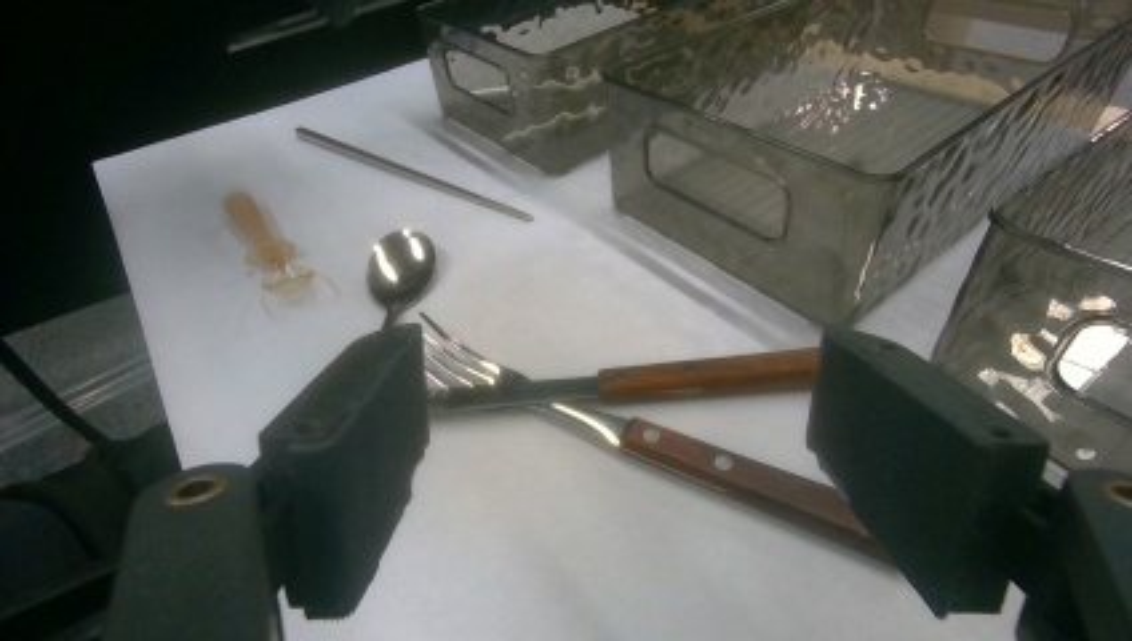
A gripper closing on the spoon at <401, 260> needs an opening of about 4cm.
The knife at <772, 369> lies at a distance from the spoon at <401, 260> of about 19cm.
